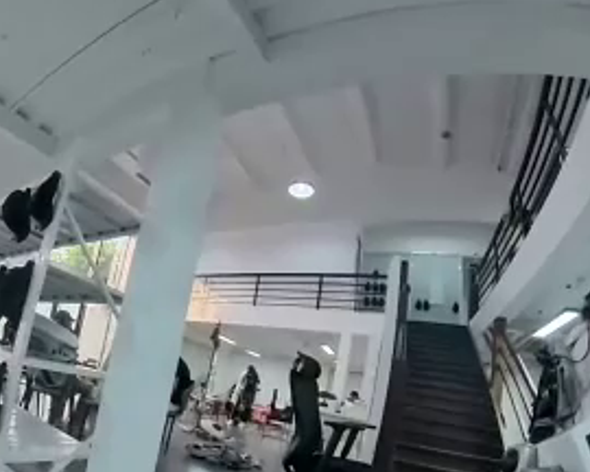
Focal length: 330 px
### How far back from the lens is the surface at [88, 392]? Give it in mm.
2491 mm

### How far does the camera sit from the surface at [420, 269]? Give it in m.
8.978 m

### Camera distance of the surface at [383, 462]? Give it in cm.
243.2 cm

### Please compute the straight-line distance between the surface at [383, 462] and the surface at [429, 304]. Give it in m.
6.738 m

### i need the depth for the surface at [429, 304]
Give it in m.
8.667 m

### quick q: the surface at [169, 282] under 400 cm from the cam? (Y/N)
Y

